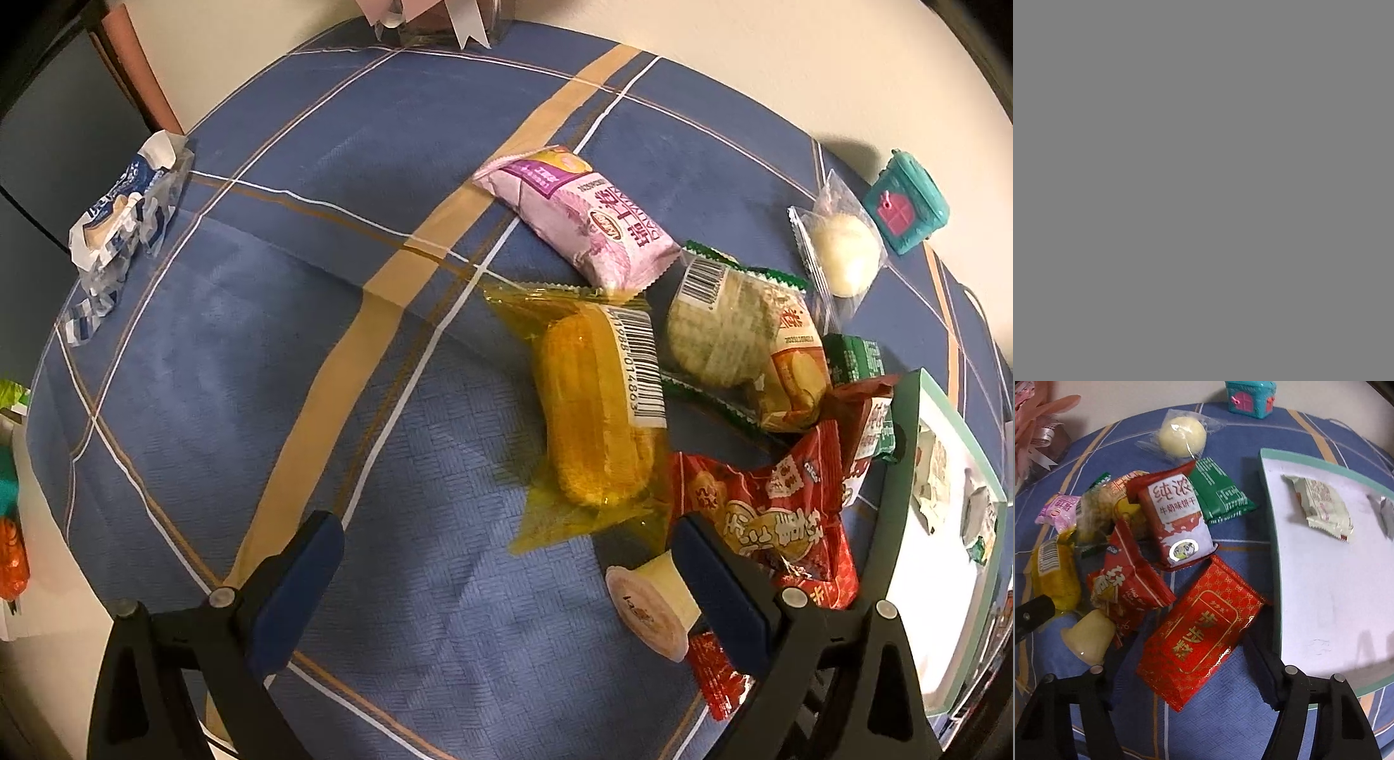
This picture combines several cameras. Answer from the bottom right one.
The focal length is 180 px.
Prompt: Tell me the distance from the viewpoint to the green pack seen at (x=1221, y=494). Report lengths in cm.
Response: about 14.2 cm

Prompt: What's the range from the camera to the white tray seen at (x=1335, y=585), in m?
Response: about 0.130 m

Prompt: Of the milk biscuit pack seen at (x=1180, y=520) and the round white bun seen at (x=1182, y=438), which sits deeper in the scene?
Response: the round white bun

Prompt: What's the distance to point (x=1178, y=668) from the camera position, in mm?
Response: about 113 mm

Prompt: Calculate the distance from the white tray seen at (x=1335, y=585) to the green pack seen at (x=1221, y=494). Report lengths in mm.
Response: about 128 mm

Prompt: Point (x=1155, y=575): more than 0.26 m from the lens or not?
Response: nope

